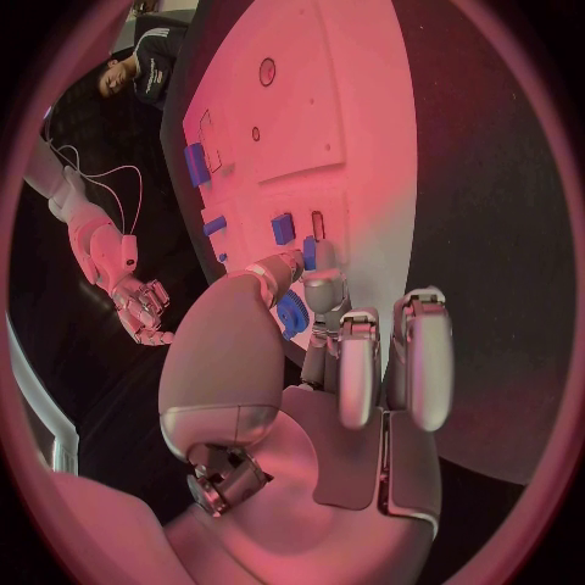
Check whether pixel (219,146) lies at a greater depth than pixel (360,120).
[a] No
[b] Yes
b
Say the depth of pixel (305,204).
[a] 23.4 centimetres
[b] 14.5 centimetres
b
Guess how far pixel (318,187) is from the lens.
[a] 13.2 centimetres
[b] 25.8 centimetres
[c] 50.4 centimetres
a
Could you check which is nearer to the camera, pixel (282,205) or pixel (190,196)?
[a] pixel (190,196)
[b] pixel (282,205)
b
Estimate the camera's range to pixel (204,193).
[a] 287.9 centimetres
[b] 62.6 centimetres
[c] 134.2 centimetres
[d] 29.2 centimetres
d
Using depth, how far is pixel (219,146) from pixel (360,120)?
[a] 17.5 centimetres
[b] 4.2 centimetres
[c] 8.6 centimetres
a
